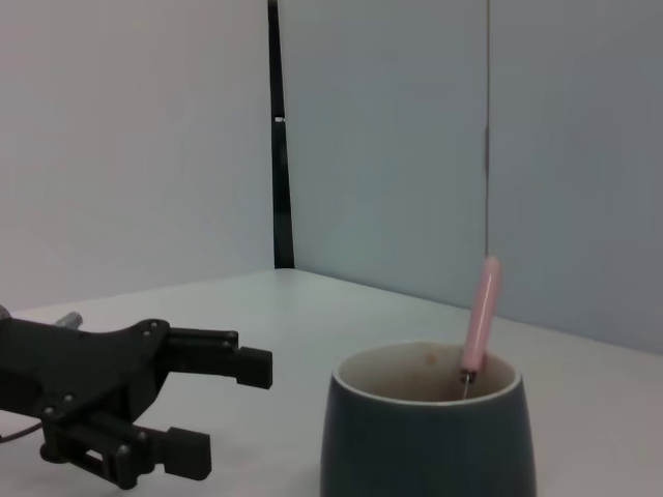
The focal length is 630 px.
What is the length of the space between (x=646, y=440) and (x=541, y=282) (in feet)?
0.842

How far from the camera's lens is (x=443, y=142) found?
2.346 feet

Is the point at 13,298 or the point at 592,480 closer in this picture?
the point at 592,480

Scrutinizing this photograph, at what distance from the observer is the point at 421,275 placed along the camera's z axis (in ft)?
2.530

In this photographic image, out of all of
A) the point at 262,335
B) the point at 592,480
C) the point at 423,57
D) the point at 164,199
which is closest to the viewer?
the point at 592,480

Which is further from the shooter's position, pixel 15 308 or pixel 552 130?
pixel 15 308

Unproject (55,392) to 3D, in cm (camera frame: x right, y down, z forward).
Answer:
(-13.1, 6.6, 29.3)

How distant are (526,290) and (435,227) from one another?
0.463 ft

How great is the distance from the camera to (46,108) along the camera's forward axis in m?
0.762

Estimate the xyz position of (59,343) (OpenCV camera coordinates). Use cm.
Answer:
(-14.4, 4.8, 32.7)

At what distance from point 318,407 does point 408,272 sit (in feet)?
1.196

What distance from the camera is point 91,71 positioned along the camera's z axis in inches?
31.20

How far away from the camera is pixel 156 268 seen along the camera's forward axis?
0.871 metres

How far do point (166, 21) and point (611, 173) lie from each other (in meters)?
0.605

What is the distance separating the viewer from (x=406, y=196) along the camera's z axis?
30.55 inches

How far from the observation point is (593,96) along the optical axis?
56.4 centimetres

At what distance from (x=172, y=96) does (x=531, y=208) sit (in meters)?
0.510

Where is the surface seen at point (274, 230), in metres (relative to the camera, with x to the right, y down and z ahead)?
(-0.102, -0.031, 0.995)

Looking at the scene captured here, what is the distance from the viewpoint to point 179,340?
13.89 inches

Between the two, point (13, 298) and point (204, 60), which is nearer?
point (13, 298)

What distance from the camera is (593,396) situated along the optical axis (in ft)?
1.511

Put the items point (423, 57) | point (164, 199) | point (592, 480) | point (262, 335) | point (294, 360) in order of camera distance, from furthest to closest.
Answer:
point (164, 199)
point (423, 57)
point (262, 335)
point (294, 360)
point (592, 480)

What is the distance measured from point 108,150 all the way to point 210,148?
148 mm
